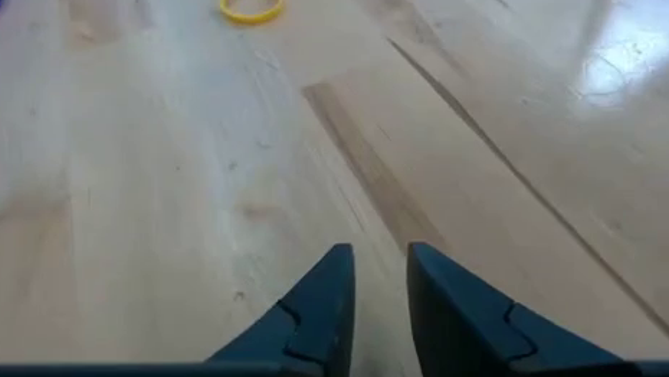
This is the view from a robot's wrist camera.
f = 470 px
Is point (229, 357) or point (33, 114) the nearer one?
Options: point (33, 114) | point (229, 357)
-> point (229, 357)
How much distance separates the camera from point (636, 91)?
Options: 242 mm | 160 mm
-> 160 mm
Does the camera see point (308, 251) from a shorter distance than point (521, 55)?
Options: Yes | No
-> Yes
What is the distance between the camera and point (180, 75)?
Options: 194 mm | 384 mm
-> 194 mm
